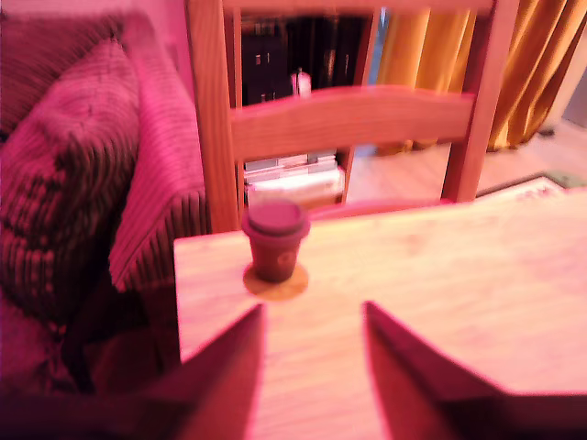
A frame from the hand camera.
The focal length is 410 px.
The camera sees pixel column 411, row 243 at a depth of 274 millimeters.
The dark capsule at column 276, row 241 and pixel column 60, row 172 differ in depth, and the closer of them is the dark capsule at column 276, row 241.
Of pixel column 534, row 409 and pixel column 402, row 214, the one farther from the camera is pixel column 402, row 214.
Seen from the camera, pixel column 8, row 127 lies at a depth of 732 millimeters.
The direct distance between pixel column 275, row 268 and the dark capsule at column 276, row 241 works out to 26 millimeters.
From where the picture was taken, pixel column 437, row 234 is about 283 millimeters away.
